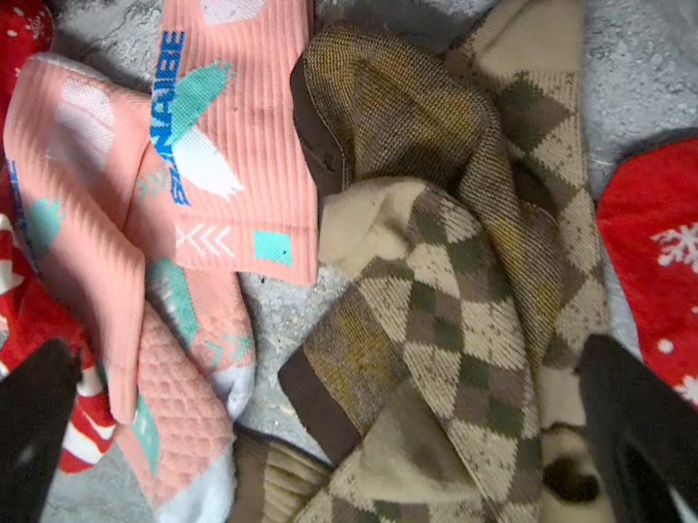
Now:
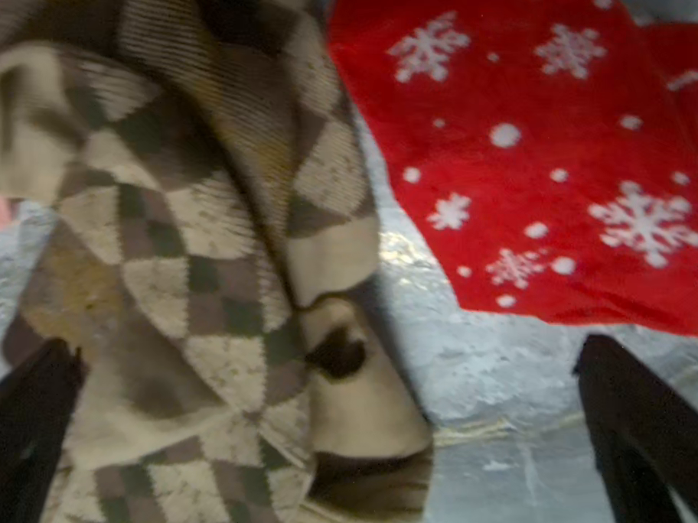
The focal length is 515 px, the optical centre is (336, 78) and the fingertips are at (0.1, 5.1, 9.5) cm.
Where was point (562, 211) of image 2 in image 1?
out of view
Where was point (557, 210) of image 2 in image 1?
out of view
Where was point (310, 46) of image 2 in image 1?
[582, 215]
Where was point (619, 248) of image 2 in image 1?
out of view
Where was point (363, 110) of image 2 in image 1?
[622, 278]
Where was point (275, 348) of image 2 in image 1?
[525, 454]
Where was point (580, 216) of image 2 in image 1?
out of view
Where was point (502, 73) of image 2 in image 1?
out of view
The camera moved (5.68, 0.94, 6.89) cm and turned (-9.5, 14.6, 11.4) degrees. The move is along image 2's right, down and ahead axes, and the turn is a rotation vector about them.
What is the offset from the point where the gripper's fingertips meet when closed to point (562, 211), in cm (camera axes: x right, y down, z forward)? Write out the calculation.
Match in image 1: out of view, so can't triangulate
Depth ≈ 15.1 cm
Right of the camera ≈ 6.7 cm
Down from the camera ≈ 3.7 cm
From the fingertips = (right, down, depth) - fingertips = (6.7, 3.7, 15.1) - (0.1, 5.1, 9.5) = (6.6, -1.4, 5.6) cm
Between the fingers? no
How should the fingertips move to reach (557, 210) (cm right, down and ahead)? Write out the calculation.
Match in image 1: out of view, so can't triangulate
Depth ≈ 15.2 cm
Right of the camera ≈ 6.6 cm
Down from the camera ≈ 3.6 cm
From the fingertips = (right, down, depth) - fingertips = (6.6, 3.6, 15.2) - (0.1, 5.1, 9.5) = (6.5, -1.5, 5.7) cm
Between the fingers? no
